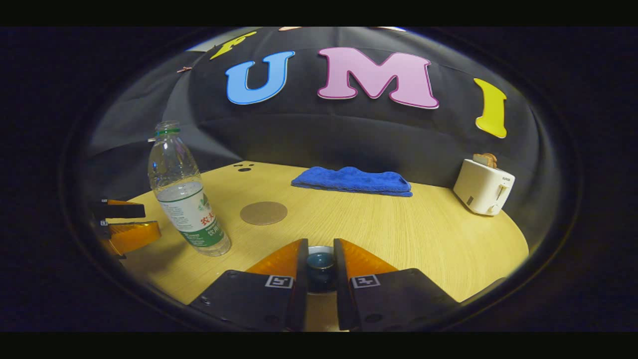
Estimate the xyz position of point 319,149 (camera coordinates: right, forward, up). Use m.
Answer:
(-0.003, 0.551, 0.135)

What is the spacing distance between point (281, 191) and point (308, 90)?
37.2cm

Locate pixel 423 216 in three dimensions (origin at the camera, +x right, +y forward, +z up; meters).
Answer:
(0.244, 0.314, -0.087)

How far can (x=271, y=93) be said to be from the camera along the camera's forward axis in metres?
0.456

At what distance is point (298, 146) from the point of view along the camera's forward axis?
566mm

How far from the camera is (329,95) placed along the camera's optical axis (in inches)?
16.79

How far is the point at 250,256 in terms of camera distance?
198 millimetres

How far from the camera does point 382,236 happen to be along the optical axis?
0.841ft

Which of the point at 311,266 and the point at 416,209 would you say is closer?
the point at 311,266

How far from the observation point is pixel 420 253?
0.204 meters

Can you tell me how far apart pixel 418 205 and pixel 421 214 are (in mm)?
48

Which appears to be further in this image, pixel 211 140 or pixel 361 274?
pixel 211 140

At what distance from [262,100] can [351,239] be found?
563 mm

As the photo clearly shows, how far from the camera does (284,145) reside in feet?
1.904

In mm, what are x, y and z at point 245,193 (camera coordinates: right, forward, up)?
(-204, 404, -30)

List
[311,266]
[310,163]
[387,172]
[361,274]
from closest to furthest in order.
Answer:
[361,274]
[311,266]
[387,172]
[310,163]

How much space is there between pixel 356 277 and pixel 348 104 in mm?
493

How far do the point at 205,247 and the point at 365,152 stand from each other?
511mm

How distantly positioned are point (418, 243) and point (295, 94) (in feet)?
1.871

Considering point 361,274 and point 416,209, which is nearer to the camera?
point 361,274

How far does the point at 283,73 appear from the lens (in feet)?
1.354

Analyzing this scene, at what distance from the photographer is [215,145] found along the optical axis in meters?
0.664

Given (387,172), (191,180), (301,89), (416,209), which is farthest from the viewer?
(387,172)
